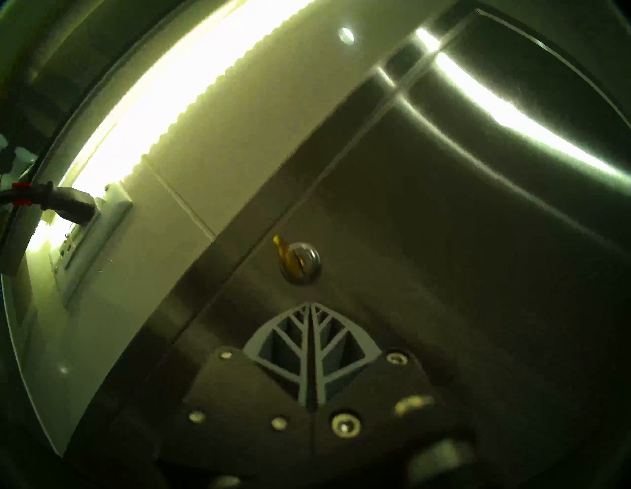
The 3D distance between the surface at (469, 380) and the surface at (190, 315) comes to 150mm.
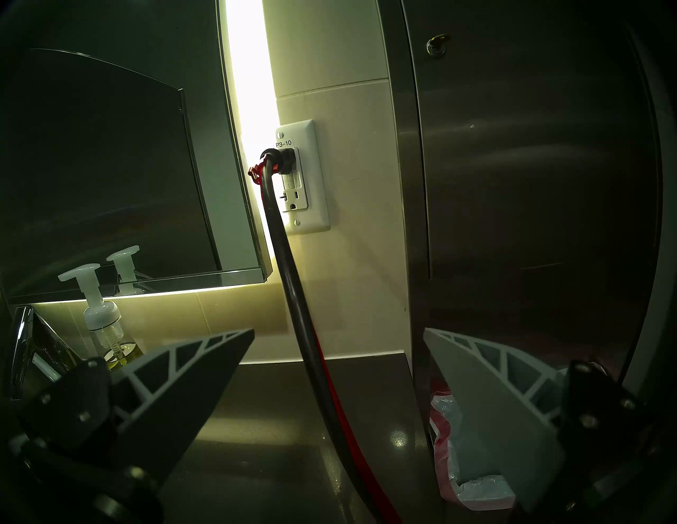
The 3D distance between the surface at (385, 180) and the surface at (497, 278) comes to 187mm.
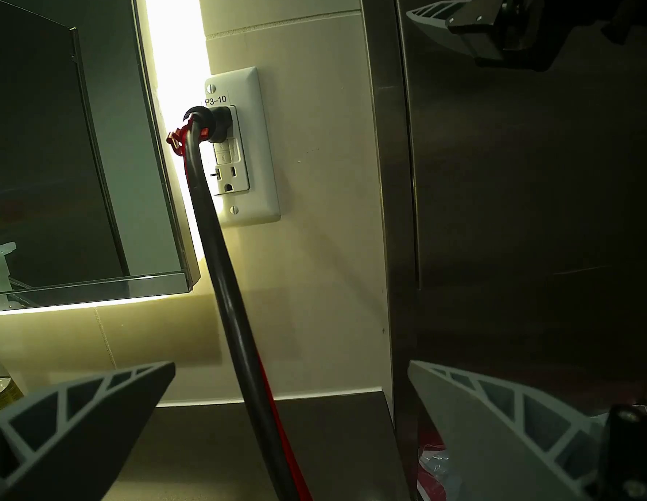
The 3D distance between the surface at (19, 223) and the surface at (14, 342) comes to 181mm.
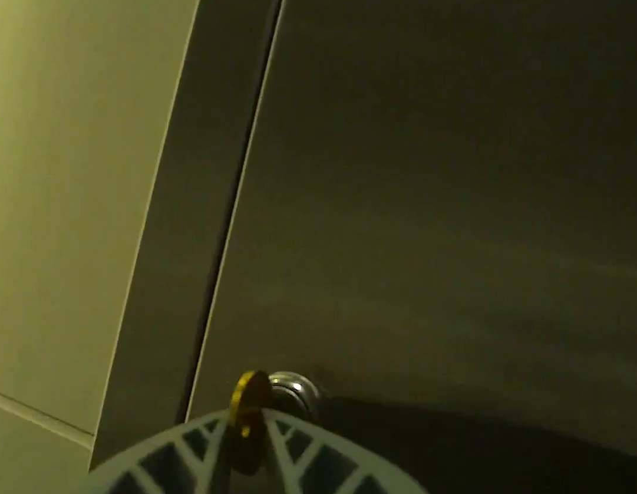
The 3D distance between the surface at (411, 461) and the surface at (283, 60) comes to 102mm.
